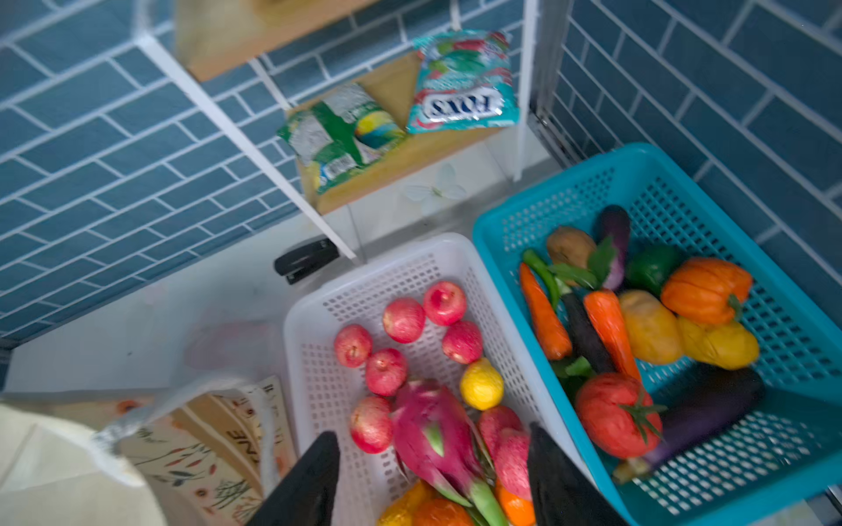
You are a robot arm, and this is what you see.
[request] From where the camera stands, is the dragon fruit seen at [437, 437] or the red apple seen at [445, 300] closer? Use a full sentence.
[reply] Between the dragon fruit seen at [437, 437] and the red apple seen at [445, 300], the lens is nearest to the dragon fruit.
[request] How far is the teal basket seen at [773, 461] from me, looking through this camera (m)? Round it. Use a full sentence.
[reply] The teal basket seen at [773, 461] is at a depth of 0.27 meters.
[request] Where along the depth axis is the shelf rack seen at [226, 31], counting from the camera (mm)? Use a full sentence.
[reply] The shelf rack seen at [226, 31] lies at roughly 225 millimeters from the camera.
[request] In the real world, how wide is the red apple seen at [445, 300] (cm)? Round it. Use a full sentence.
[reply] Measured across, the red apple seen at [445, 300] comes to 6 centimeters.
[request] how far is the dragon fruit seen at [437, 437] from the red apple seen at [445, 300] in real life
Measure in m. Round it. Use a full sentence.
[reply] In the real scene, the red apple seen at [445, 300] and the dragon fruit seen at [437, 437] are separated by 0.16 meters, point to point.
